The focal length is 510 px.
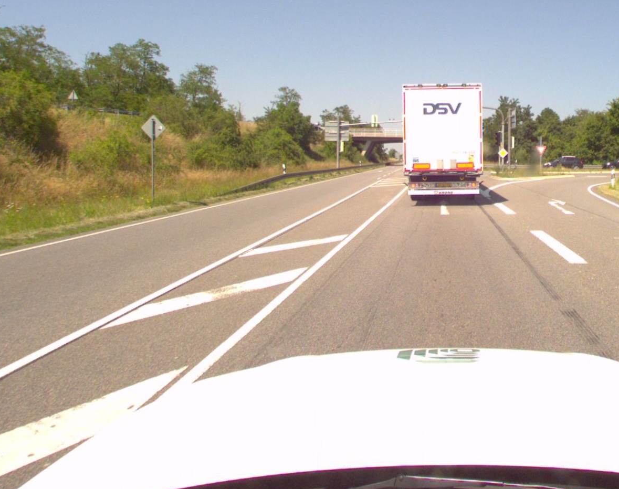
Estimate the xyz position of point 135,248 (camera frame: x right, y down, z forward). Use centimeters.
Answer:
(-286, -1, 1001)

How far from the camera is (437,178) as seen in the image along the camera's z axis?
17.6 m

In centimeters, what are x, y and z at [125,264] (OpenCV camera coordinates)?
(-255, 22, 848)

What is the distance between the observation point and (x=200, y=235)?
1115 cm

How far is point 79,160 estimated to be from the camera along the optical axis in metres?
22.8

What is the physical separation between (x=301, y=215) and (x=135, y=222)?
4.01 metres

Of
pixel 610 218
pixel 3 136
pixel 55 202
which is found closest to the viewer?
pixel 610 218

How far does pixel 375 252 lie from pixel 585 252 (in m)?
3.30

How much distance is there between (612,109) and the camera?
54905mm

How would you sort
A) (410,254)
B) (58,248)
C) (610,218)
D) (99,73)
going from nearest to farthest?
(410,254) < (58,248) < (610,218) < (99,73)

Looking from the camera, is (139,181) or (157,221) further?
(139,181)

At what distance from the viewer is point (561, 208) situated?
1362 centimetres

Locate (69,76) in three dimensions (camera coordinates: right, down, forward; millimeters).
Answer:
(-23098, -16827, 55784)

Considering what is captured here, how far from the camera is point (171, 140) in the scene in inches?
1448

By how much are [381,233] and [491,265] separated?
3.62 m

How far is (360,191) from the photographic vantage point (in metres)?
23.9

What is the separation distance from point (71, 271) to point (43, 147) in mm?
18067

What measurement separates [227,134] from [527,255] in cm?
3500

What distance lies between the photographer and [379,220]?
1225 centimetres

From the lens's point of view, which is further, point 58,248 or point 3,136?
point 3,136

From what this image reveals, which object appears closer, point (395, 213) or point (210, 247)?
point (210, 247)

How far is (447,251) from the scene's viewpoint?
7969 mm

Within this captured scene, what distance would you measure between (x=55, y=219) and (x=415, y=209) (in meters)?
9.56
